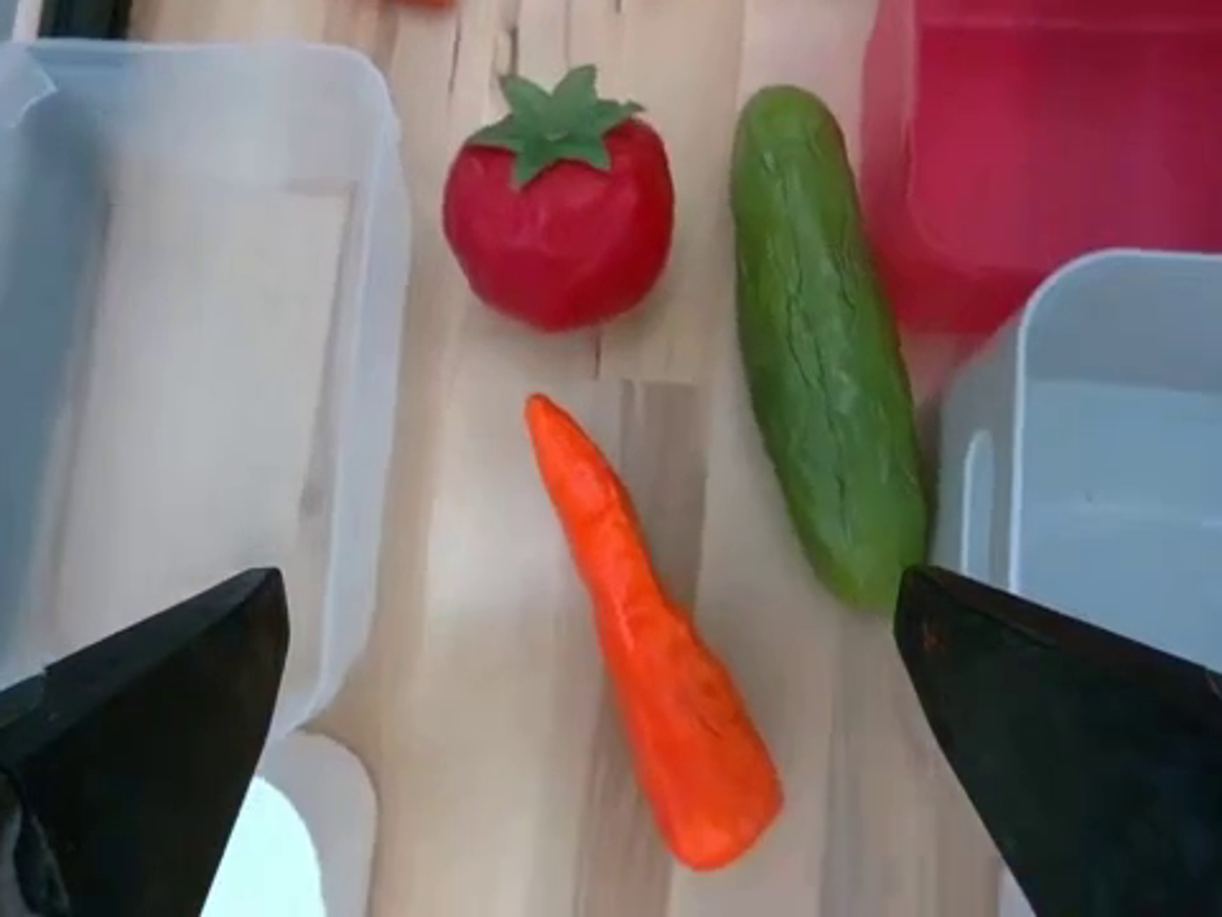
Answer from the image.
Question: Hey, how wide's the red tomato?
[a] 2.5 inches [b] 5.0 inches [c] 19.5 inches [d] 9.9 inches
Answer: [a]

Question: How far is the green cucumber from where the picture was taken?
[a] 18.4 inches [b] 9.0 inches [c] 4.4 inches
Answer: [b]

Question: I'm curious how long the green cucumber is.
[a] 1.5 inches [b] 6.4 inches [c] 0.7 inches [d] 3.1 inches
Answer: [b]

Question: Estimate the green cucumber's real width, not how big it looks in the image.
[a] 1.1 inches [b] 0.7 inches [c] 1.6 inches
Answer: [c]

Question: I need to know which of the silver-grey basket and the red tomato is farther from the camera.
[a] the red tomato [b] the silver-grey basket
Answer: [b]

